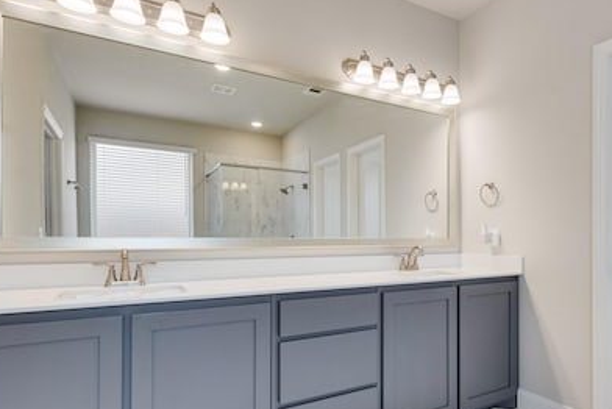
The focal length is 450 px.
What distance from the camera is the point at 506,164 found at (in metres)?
2.57

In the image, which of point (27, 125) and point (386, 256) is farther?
point (386, 256)

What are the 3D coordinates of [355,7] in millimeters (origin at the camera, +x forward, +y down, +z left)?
(2707, -1149, -309)

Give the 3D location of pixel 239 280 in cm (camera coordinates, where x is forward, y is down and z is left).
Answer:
(218, 37, 30)

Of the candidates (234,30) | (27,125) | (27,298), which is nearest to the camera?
(27,298)

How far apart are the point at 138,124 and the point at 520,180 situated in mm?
2019

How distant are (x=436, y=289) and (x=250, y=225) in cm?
100

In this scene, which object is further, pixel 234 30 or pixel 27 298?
pixel 234 30

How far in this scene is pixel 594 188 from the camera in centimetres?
203

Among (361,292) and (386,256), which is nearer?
(361,292)

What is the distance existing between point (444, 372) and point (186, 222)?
1.48 m

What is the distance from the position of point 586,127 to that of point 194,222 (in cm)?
199

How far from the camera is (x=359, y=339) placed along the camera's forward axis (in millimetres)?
1977

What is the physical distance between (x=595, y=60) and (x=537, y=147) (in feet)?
1.68

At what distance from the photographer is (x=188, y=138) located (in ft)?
7.40

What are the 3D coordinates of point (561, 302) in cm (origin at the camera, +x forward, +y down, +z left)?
(219, 53, -138)

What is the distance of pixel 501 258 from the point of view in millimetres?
2566

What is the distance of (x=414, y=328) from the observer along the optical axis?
6.96 ft

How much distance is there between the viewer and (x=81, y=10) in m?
2.01

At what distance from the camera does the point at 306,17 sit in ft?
8.38

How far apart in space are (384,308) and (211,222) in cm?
92

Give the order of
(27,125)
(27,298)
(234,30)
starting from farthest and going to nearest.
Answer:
(234,30)
(27,125)
(27,298)

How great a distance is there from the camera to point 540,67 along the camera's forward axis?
7.86 feet
